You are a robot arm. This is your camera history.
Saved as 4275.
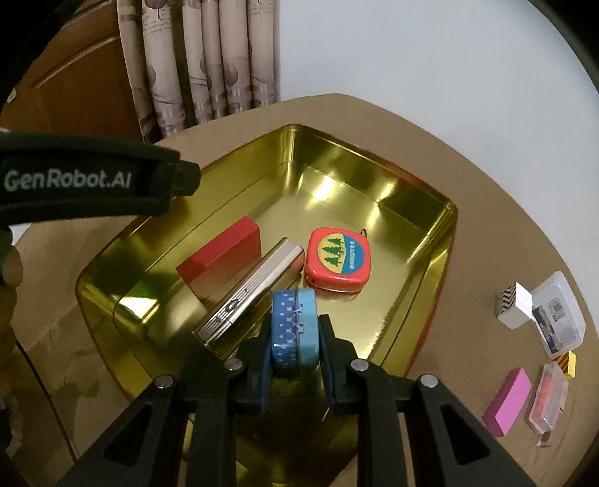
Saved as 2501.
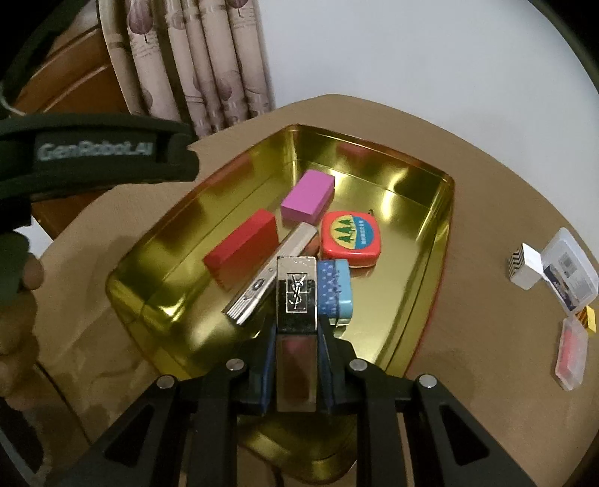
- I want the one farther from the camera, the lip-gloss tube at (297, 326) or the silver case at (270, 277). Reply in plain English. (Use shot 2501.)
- Looks like the silver case.
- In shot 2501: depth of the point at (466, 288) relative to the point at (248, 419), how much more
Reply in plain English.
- I'd say 1.6 inches.
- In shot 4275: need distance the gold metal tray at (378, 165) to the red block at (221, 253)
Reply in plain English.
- roughly 6.5 inches
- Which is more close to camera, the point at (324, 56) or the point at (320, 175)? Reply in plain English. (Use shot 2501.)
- Should be the point at (320, 175).
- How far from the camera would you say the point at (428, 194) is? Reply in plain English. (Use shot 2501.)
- About 7.9 inches.
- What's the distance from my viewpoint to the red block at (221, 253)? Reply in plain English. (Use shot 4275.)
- The red block at (221, 253) sits about 5.7 inches away.
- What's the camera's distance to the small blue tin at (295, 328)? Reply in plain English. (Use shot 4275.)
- About 3.9 inches from the camera.
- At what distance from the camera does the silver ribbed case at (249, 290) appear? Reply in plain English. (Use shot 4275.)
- I'd estimate 5.2 inches.
